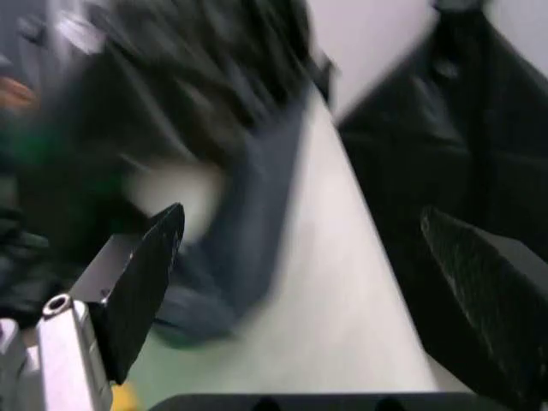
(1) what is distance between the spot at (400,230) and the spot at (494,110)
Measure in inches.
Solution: around 6.2 in
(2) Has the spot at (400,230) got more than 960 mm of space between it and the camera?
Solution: no
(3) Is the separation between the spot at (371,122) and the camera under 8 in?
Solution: no
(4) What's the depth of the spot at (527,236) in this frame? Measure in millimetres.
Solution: around 307 mm
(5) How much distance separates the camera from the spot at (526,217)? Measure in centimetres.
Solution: around 30.7 cm
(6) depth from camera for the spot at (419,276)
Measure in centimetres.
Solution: around 39.6 cm
